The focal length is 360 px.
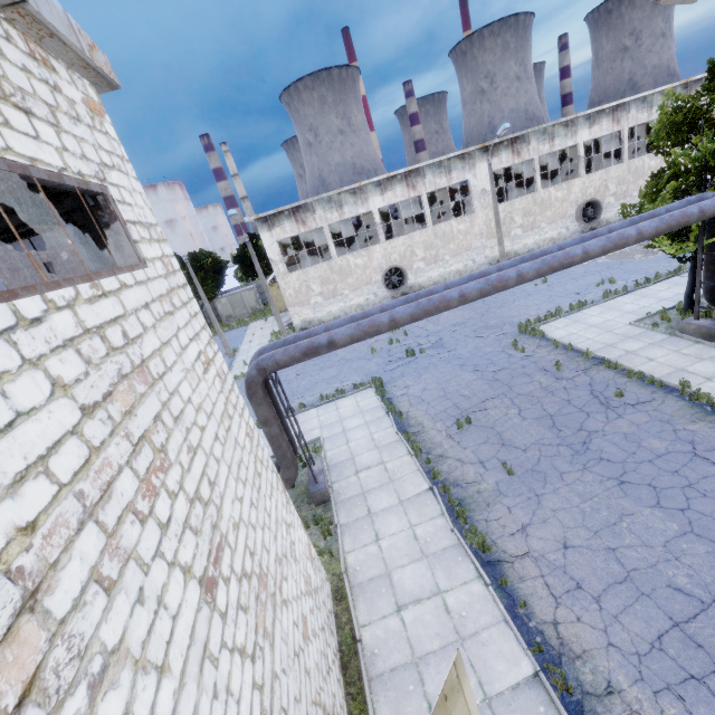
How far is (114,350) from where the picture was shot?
11.2 feet

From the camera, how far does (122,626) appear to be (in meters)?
2.38

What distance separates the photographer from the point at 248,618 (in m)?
4.17

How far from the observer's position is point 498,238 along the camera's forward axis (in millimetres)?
25719

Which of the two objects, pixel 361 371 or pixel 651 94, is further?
pixel 651 94

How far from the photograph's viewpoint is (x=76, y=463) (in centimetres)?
249

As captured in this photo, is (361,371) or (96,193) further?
(361,371)

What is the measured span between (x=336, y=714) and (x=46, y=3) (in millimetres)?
10603

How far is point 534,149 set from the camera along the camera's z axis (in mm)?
28641

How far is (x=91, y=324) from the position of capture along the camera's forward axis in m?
3.20

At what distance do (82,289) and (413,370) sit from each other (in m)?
16.5

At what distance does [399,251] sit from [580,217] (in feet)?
52.5

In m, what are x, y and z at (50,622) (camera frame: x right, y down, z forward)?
(-1.66, 1.43, 1.93)

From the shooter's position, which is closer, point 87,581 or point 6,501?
point 6,501

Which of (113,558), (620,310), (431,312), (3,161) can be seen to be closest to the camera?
(113,558)

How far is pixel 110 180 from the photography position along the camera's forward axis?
15.3 feet

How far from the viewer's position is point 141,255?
484 cm

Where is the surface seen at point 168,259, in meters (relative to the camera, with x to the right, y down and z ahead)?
(-3.05, -1.58, 5.77)

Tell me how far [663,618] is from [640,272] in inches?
854

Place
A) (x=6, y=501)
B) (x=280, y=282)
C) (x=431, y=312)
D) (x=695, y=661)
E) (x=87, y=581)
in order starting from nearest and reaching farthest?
(x=6, y=501) < (x=87, y=581) < (x=695, y=661) < (x=431, y=312) < (x=280, y=282)

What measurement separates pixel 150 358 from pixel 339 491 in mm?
9467

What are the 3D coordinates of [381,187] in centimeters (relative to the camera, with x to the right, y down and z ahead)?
(184, -1303, 2734)

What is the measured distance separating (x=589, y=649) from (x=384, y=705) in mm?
3883
